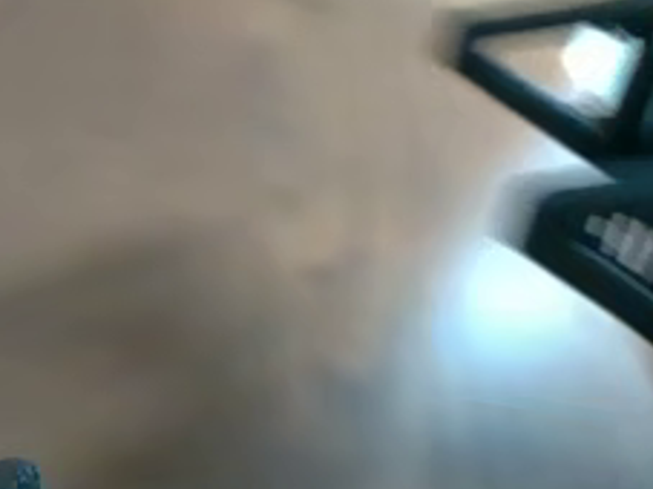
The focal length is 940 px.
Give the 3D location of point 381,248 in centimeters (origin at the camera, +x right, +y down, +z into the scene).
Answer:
(3.0, 0.2, 49.0)

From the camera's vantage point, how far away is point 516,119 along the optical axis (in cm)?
66.5

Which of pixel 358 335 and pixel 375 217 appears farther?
pixel 375 217

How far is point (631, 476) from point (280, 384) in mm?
164

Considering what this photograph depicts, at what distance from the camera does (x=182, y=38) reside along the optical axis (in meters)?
0.598

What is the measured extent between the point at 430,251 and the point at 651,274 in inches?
11.90

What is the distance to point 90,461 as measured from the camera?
332 mm

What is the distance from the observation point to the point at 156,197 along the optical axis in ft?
1.512

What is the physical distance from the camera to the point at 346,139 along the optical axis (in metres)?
0.567

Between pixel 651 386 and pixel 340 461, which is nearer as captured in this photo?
pixel 340 461

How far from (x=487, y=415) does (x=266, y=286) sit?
11.6cm

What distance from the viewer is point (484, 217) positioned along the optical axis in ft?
1.801

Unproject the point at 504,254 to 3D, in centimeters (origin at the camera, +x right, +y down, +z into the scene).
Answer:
(10.2, 0.5, 52.3)

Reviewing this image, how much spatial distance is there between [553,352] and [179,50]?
0.964ft

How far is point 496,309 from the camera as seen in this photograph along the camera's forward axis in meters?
0.481

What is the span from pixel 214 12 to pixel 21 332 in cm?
33.8

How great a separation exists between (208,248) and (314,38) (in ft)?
0.891

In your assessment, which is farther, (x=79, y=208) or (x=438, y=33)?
(x=438, y=33)

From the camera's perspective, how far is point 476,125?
2.123 ft

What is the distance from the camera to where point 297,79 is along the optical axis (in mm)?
607

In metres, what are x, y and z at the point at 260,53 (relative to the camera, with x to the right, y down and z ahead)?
(-0.042, -0.127, 0.620)

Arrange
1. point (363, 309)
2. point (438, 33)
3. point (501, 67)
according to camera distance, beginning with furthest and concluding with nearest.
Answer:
point (438, 33)
point (363, 309)
point (501, 67)

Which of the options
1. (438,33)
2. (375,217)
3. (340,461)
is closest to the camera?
(340,461)
